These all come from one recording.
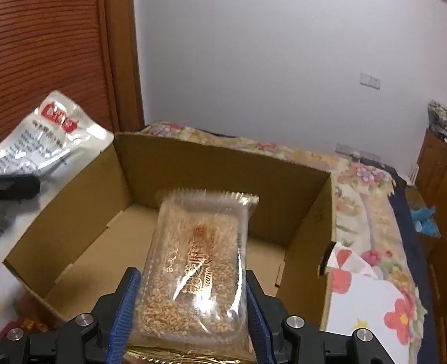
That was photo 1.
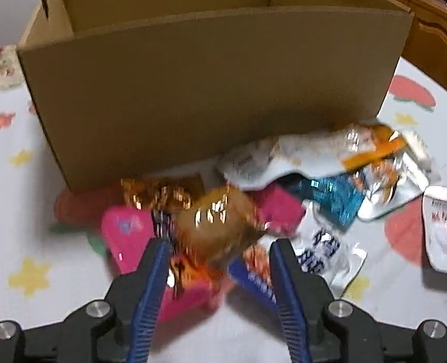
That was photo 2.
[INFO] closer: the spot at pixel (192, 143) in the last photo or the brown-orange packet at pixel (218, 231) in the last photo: the brown-orange packet at pixel (218, 231) in the last photo
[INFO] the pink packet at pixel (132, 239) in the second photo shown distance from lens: 176 mm
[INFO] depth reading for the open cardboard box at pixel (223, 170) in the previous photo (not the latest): 300 mm
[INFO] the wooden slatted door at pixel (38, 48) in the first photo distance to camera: 628 mm
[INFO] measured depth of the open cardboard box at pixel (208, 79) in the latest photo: 198 mm
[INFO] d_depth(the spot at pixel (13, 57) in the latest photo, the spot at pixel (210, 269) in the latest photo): 798 mm
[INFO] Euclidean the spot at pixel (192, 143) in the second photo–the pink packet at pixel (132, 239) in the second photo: 92 mm
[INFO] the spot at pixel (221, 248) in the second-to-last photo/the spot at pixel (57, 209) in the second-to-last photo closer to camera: the spot at pixel (221, 248) in the second-to-last photo
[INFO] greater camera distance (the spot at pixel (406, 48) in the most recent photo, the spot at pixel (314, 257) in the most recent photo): the spot at pixel (406, 48) in the most recent photo
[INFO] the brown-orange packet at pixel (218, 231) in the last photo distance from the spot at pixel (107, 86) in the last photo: 105 mm
